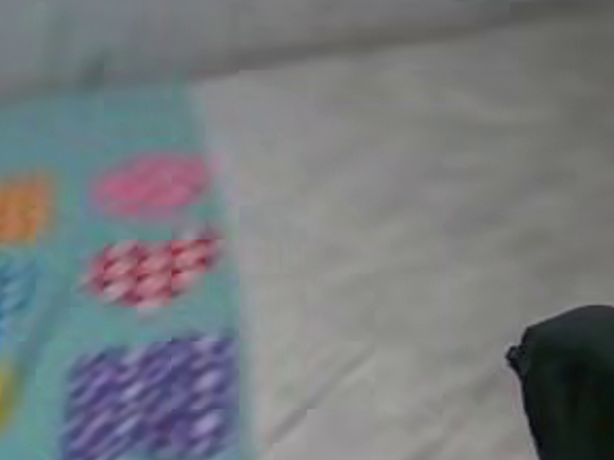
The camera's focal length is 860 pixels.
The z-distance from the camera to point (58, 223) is 34.5 in.
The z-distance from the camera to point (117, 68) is 46.7 in.
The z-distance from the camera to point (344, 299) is 28.8 in.
